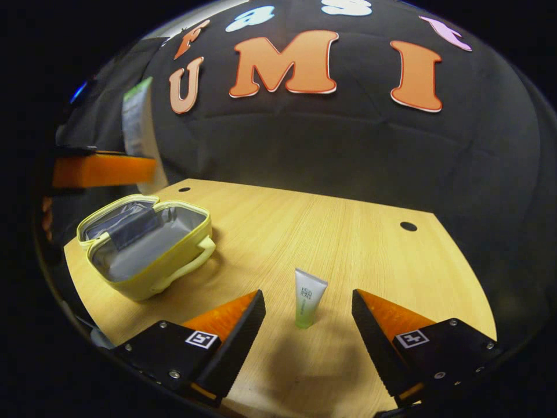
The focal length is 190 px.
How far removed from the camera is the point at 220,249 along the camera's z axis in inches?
15.52

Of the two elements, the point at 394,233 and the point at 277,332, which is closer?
the point at 277,332

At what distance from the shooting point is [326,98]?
1.437ft

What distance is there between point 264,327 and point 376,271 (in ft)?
0.780

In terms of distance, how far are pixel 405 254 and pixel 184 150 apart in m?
0.962

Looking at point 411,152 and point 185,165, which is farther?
point 185,165

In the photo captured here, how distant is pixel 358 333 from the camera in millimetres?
193

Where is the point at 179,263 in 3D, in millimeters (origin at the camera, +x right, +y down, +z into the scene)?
(-183, 108, 288)

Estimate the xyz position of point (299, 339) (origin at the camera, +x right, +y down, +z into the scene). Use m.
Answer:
(0.019, 0.207, 0.198)

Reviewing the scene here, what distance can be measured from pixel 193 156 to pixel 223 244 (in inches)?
22.66

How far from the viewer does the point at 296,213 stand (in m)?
0.533

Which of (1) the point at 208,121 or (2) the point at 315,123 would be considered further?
(1) the point at 208,121

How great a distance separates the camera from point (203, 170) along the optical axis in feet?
2.603

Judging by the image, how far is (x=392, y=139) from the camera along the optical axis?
1.412ft

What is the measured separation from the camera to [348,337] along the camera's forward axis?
7.53 inches

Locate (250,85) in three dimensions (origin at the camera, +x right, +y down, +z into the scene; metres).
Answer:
(-0.115, -0.465, 0.486)

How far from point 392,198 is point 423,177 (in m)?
0.139

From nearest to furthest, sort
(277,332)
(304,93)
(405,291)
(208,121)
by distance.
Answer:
(277,332) → (405,291) → (304,93) → (208,121)

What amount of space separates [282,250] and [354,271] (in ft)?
0.521

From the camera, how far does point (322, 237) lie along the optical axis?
428mm

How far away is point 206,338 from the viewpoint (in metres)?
0.070

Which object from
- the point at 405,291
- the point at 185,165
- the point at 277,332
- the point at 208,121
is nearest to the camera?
the point at 277,332

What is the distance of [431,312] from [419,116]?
55.6 cm
